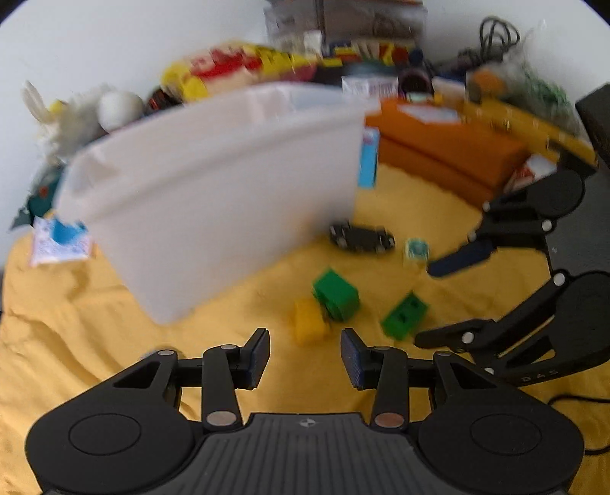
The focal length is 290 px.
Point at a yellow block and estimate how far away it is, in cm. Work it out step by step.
Position in the image: (309, 322)
Edges: (297, 300), (316, 343)
Size in pixels = √((316 - 297)² + (343 - 300)²) = 47 px
True size ≈ 3.6 cm
Depth = focal length · true size / size in pixels = 290 · 3.6 / 47 = 22.2 cm
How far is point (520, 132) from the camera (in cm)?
29.8
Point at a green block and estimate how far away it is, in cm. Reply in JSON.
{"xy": [337, 295], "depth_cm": 20.6}
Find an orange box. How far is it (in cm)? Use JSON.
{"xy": [450, 152], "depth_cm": 31.5}
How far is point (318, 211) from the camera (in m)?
0.261
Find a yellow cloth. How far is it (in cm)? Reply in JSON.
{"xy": [95, 343], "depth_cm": 19.9}
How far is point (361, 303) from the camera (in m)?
0.232
